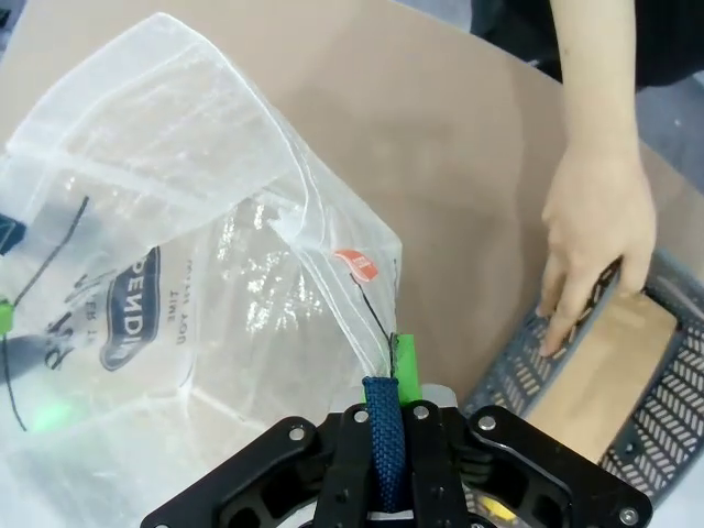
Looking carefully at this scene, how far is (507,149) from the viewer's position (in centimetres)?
35.5

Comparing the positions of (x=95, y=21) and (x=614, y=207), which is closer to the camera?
(x=614, y=207)

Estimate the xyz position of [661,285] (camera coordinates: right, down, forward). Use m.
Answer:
(0.313, 0.014, 0.319)

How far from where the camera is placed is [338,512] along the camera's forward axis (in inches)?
2.76

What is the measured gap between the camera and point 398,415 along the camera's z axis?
0.100m

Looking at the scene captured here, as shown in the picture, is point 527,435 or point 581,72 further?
point 581,72

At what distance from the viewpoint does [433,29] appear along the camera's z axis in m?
0.340

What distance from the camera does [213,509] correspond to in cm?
7.2

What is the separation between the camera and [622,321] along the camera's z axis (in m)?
0.371

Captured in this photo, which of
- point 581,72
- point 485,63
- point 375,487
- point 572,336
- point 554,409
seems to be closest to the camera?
point 375,487

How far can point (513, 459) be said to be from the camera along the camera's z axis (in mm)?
85

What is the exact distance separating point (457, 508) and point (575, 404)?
414 millimetres

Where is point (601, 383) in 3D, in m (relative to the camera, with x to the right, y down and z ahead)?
(0.286, 0.128, 0.386)

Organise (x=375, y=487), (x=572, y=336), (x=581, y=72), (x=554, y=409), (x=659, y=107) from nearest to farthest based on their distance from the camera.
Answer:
(x=375, y=487)
(x=581, y=72)
(x=572, y=336)
(x=554, y=409)
(x=659, y=107)

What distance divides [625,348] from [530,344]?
6.23 inches

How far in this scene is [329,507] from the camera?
0.071 m

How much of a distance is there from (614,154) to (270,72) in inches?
12.62

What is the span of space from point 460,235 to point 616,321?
0.682ft

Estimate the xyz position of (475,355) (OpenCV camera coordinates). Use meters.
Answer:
(0.127, 0.087, 0.395)

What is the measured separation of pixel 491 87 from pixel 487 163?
0.077 metres

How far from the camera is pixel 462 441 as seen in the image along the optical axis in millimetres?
96

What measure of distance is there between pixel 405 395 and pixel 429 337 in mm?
291

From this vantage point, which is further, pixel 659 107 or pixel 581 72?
pixel 659 107
